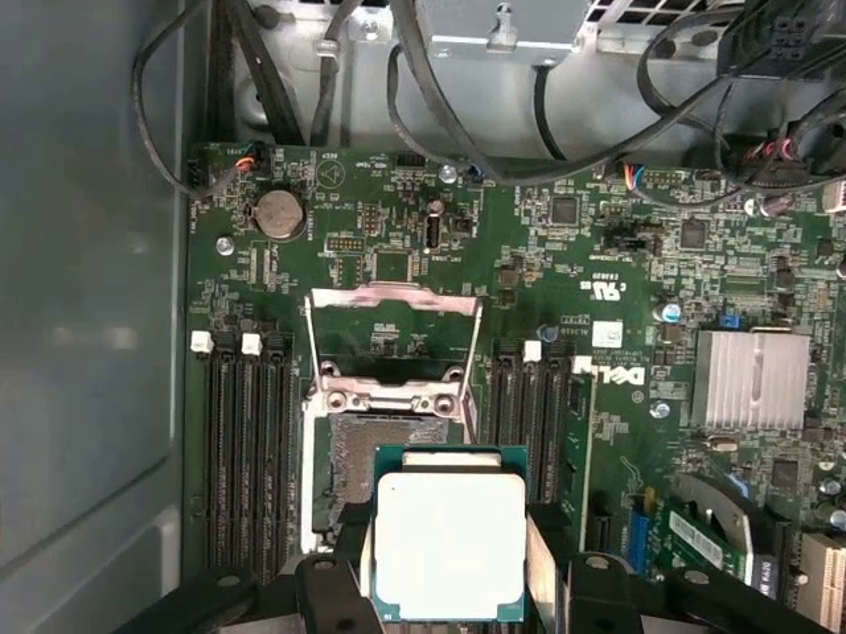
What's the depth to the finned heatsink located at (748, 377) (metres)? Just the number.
0.226

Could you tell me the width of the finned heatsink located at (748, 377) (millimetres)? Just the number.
48

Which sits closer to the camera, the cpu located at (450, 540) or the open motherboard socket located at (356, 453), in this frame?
cpu

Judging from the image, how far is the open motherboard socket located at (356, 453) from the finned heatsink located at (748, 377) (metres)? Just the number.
0.175

